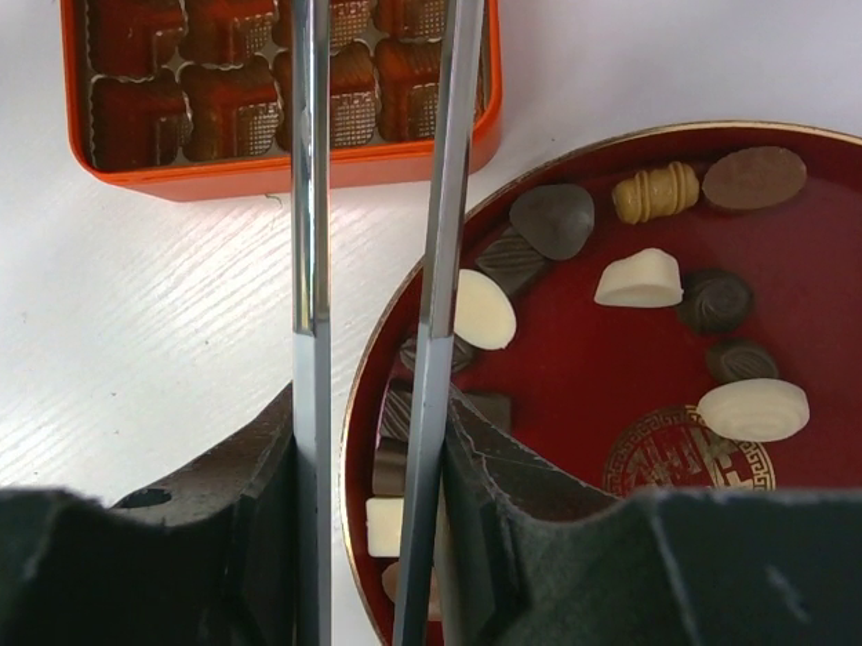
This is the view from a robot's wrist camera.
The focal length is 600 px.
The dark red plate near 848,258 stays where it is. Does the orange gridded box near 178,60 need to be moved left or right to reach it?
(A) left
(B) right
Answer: B
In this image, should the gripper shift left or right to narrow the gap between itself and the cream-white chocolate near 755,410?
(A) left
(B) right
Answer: B
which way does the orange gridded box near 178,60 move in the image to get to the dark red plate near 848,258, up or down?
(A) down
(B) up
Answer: A
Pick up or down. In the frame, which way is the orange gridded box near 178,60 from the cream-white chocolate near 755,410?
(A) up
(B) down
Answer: A
